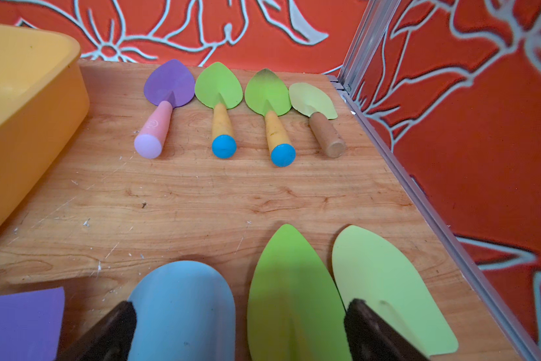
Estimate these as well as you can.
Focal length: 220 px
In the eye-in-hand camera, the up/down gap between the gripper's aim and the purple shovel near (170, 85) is 7 centimetres up.
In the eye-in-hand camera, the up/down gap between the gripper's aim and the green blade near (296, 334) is 7 centimetres down.
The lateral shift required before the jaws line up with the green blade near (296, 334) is 4 centimetres to the right.
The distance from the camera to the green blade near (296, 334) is 15 centimetres.
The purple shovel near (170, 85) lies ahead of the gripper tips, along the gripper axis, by 29 centimetres.
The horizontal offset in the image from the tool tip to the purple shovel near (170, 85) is 11 centimetres to the left.
